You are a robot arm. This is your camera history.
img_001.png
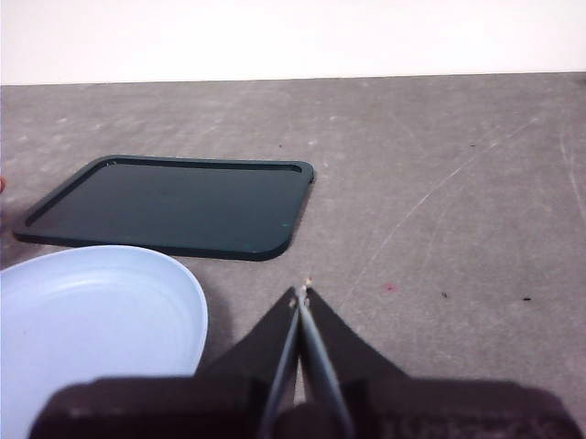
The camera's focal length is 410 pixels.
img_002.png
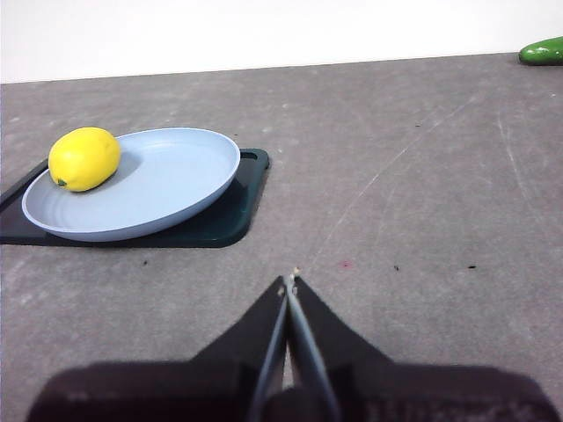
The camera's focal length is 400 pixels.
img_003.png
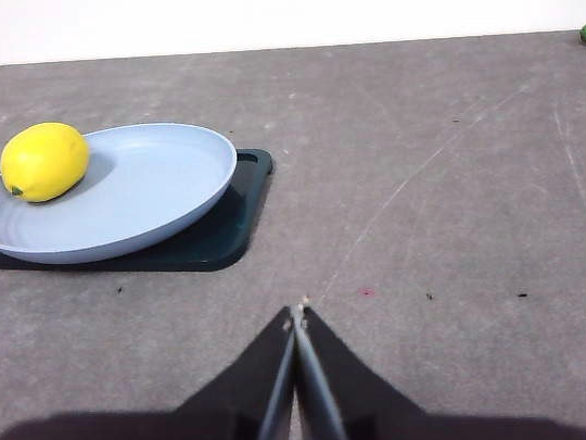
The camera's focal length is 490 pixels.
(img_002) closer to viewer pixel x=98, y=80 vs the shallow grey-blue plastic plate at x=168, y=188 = the shallow grey-blue plastic plate at x=168, y=188
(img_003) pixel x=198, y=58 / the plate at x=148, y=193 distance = 40.6 centimeters
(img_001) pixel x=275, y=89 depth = 70.9 centimeters
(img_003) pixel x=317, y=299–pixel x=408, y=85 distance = 36.4 centimeters
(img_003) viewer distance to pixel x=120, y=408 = 24.7 centimeters
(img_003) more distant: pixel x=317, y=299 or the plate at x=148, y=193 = the plate at x=148, y=193
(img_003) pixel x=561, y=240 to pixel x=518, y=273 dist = 4.8 centimeters
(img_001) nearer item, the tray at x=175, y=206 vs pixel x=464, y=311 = pixel x=464, y=311
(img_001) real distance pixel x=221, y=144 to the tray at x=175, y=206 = 15.7 centimeters
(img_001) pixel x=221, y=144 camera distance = 53.0 centimeters
